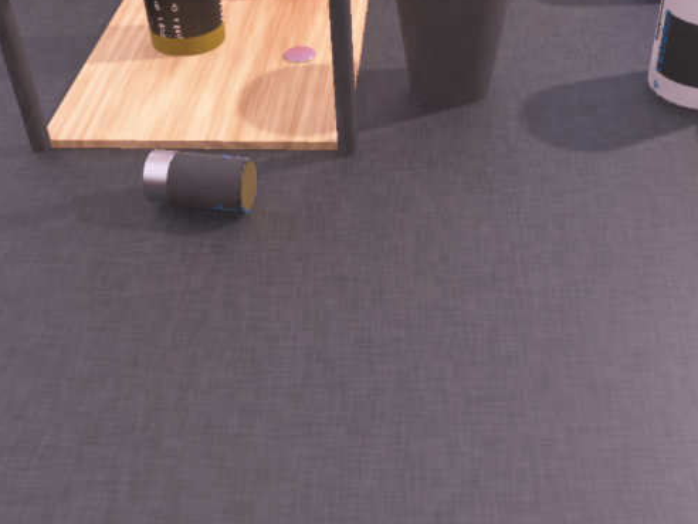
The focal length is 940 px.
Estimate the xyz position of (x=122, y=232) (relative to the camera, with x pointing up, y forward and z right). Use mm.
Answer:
(18, 567, -135)

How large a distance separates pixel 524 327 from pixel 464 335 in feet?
0.106

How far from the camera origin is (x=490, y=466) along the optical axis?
1.391 ft

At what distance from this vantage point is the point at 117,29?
75.9 centimetres

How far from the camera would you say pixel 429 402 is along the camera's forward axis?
17.89 inches

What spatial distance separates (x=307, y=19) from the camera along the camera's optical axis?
76.1 cm

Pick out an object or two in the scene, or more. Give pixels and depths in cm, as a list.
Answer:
- cup (451, 19): 60.7 cm

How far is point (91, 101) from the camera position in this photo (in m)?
0.673

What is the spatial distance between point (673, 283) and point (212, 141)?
1.016 ft

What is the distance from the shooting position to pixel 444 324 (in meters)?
0.495

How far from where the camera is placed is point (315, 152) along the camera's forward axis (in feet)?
2.046

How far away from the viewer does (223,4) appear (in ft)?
2.581

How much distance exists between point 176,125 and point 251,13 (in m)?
0.174

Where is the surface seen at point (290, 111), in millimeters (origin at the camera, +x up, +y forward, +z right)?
(105, 653, -41)
